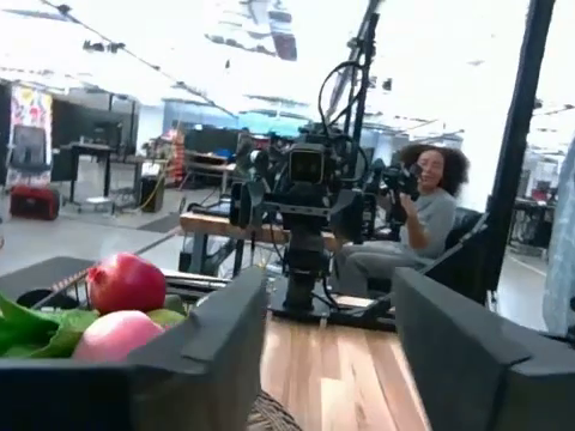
Question: Would a gripper entering from the left border of the photo reach the red pomegranate at (127, 281) sooner than one entering from the right border?
Answer: yes

Question: A hand reaching in from which edge of the photo is less likely to knock the red pomegranate at (127, 281), right or left?
Answer: right

